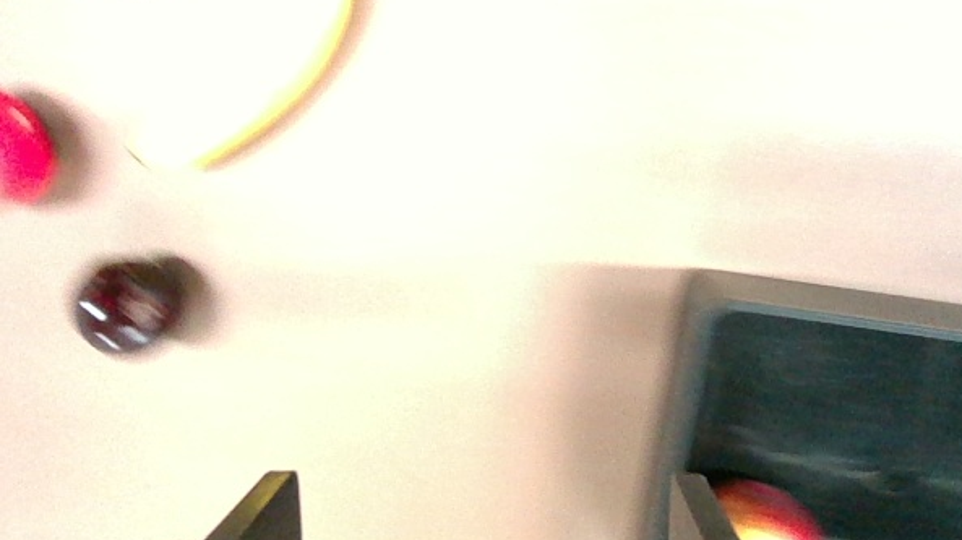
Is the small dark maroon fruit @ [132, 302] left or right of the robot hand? left
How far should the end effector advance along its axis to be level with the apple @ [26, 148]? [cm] around 21 centimeters
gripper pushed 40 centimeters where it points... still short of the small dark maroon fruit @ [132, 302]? no
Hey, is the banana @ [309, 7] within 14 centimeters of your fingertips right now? no
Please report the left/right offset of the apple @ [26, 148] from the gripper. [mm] left 277 millimeters
